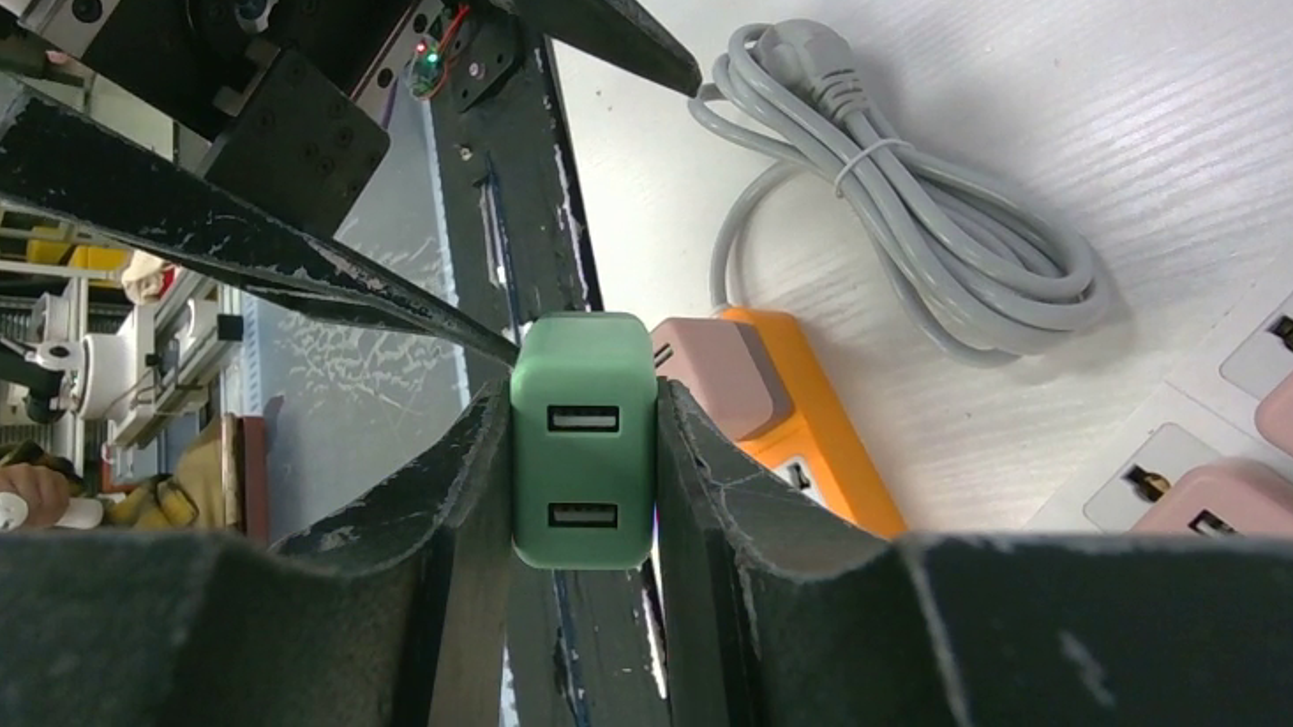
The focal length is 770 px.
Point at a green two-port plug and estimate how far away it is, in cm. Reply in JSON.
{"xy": [581, 438], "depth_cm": 13.2}
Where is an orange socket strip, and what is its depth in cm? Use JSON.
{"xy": [810, 412], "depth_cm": 27.9}
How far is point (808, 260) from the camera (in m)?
0.31
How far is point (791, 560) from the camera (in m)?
0.07
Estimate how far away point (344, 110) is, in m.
0.21
